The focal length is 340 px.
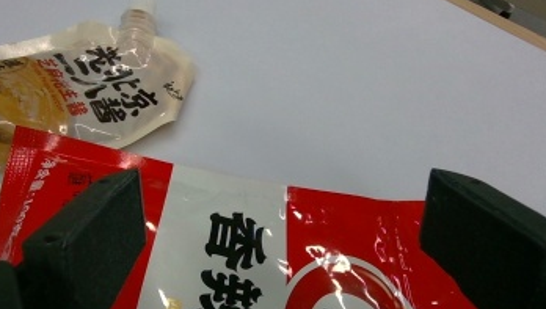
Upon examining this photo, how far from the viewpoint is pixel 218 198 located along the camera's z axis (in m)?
0.15

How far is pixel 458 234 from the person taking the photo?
0.08m

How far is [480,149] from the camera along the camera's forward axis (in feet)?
0.75

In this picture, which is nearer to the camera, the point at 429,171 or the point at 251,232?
the point at 251,232

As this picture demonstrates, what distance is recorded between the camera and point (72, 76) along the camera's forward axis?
6.88 inches

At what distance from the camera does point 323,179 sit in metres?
0.18

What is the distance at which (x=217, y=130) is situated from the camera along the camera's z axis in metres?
0.19

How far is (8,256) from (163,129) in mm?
91

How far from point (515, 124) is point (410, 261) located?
16.2 centimetres

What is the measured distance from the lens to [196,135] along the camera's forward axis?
18.2 centimetres

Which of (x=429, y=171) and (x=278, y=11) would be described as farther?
(x=278, y=11)

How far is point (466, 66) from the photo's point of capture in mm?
290

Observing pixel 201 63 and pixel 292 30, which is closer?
pixel 201 63

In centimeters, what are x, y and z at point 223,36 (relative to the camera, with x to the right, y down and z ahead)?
(-3.5, -8.3, 24.1)

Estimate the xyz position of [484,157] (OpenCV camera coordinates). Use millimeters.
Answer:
(135, 2, 225)

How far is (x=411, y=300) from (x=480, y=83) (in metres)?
0.20

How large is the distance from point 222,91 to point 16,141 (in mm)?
110

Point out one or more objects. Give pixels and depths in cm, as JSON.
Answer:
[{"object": "red packet", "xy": [330, 287], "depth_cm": 14.7}]
